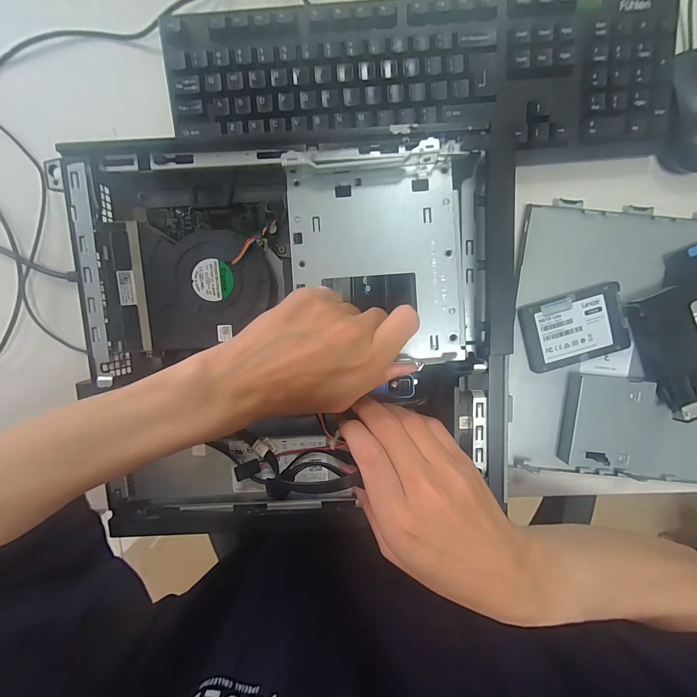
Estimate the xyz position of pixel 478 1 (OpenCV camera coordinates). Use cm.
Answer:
(10.8, -28.8, 24.8)

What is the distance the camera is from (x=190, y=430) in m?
0.18

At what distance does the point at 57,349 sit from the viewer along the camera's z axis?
31.8 centimetres

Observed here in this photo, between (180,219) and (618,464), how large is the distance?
500mm

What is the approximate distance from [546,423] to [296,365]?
0.940 ft

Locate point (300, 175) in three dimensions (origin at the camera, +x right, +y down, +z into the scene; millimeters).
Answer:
(-35, -128, 222)

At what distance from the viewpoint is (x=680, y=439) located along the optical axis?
317 mm

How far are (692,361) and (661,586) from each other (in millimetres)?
200

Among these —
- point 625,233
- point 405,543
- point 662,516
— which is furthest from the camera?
point 662,516

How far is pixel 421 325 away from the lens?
0.727 feet

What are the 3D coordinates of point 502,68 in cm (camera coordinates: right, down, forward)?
(13.3, -24.1, 25.8)

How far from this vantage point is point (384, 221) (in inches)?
8.76

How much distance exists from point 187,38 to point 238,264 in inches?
8.04

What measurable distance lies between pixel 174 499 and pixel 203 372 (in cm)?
14.0

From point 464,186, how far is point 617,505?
1.52 meters

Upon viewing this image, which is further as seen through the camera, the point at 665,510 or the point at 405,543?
the point at 665,510

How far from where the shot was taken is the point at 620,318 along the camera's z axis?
0.30m

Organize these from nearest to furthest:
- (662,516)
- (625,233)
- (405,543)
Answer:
(405,543), (625,233), (662,516)

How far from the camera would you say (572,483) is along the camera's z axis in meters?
0.33

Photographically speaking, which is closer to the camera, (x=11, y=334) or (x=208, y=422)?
(x=208, y=422)

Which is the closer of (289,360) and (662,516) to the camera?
(289,360)

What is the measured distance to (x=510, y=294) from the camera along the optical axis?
8.17 inches

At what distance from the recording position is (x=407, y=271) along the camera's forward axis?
22.1cm
